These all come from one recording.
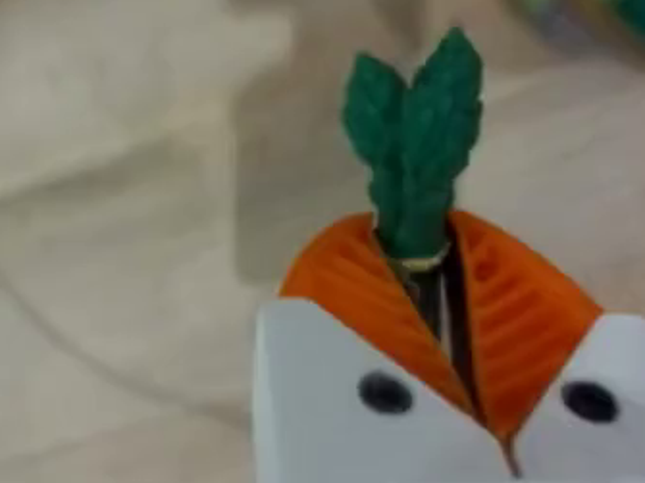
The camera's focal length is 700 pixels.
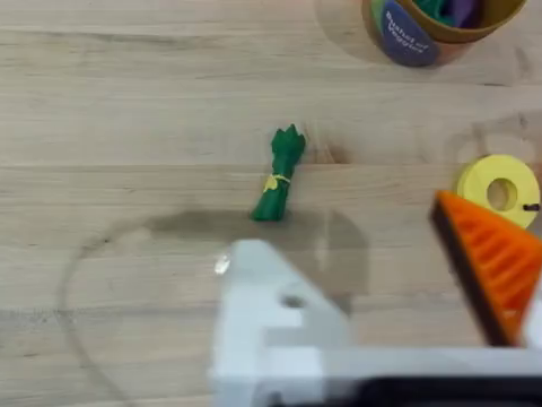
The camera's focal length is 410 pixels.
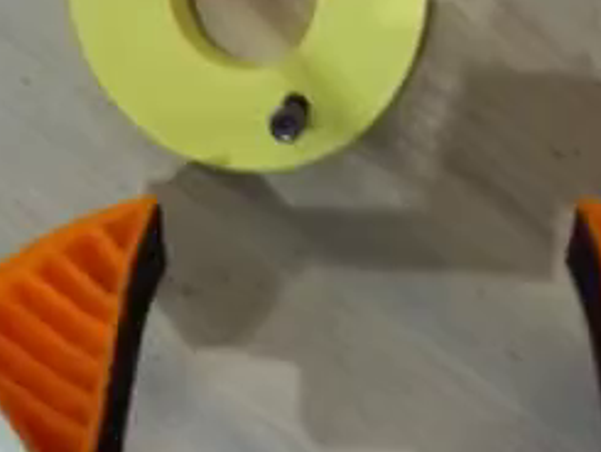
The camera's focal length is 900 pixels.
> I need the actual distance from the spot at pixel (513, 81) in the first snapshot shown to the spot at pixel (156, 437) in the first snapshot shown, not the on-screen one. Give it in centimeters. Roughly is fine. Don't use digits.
Twenty-six centimetres.
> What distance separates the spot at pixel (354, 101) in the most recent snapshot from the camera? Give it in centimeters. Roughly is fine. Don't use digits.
Twenty-three centimetres.
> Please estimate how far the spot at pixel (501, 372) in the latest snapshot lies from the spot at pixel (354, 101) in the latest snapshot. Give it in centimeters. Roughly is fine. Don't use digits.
Nine centimetres.
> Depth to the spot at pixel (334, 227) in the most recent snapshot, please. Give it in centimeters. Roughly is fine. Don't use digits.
Twenty-five centimetres.
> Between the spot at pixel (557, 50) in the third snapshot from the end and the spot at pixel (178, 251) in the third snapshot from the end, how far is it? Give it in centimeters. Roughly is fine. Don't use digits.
Twenty-two centimetres.
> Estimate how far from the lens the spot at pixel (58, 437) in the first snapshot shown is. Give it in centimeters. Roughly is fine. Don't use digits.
Thirty-seven centimetres.
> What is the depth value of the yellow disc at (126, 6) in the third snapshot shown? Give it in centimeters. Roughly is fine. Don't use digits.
Twenty-three centimetres.
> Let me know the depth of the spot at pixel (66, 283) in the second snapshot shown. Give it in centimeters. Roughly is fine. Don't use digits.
Forty centimetres.
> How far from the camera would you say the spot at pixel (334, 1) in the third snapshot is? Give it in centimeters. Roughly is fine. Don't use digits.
Twenty-two centimetres.
